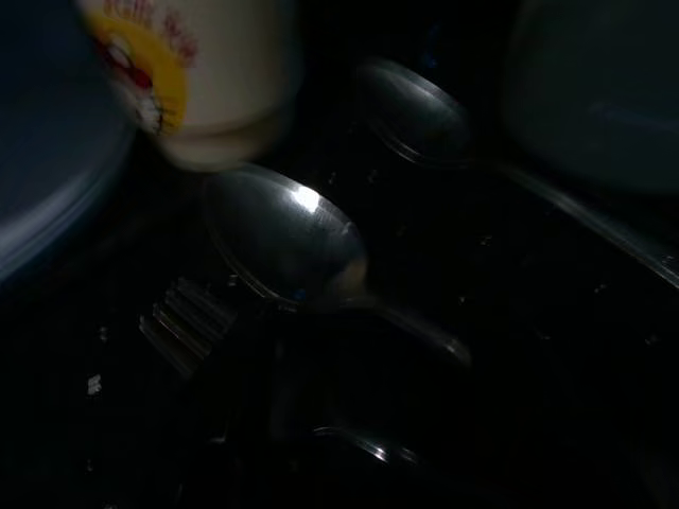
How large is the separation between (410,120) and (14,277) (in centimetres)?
14.9

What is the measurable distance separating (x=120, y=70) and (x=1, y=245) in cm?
6.4

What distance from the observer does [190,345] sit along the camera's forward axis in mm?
112

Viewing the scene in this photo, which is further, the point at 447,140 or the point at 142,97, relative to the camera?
the point at 447,140

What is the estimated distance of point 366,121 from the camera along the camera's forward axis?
6.90 inches

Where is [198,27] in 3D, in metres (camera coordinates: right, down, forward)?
(-0.040, -0.061, 0.118)

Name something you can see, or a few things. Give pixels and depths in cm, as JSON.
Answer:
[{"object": "fork", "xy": [185, 323], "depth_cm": 11.5}]

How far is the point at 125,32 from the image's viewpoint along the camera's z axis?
0.384 ft

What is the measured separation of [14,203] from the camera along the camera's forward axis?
0.458 feet

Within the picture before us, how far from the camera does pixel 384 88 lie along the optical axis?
0.584 ft

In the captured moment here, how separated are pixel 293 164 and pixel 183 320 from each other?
0.247 ft

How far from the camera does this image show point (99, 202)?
0.494ft

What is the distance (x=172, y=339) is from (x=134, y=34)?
0.084m

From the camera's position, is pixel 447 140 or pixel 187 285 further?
pixel 447 140

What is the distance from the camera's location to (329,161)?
0.164 m

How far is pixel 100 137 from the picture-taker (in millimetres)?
157

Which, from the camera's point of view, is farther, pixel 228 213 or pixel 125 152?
pixel 125 152

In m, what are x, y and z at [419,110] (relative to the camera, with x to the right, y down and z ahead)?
(0.030, -0.057, 0.175)
